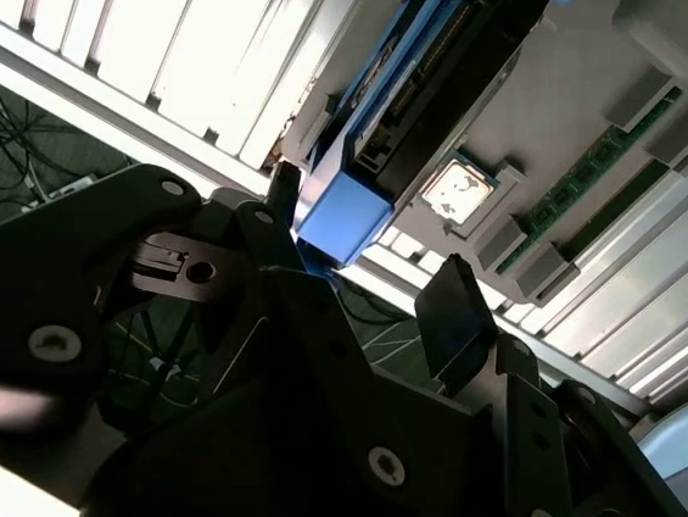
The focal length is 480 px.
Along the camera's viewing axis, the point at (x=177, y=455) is 6.1 cm out.
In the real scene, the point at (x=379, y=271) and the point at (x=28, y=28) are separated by 26.7 cm, point to point.
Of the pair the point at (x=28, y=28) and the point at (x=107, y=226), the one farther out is the point at (x=28, y=28).
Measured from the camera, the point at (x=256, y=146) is 30.6 cm away.
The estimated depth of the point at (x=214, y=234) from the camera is 10.3 cm.
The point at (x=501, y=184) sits 29.7 cm from the camera.
